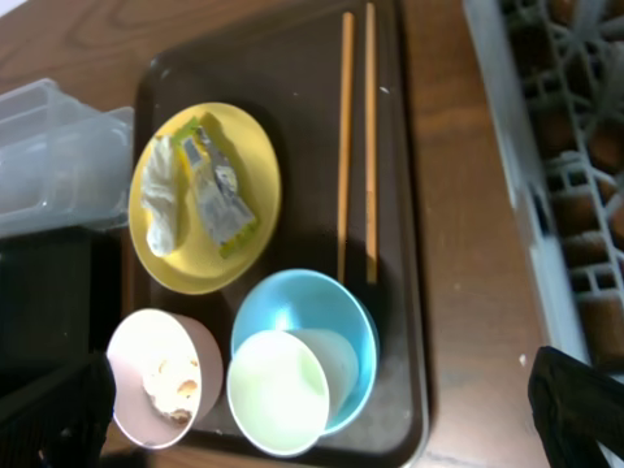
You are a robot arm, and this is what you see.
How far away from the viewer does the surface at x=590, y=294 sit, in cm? Maybe 26.0 cm.
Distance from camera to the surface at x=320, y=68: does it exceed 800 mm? no
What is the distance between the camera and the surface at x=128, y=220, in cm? Approximately 46.9 cm.
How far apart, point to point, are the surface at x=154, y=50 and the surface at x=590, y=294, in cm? I'd say 49.1 cm.
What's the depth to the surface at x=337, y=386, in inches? Approximately 10.4 in.
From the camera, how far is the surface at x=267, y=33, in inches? Close to 16.1 in.
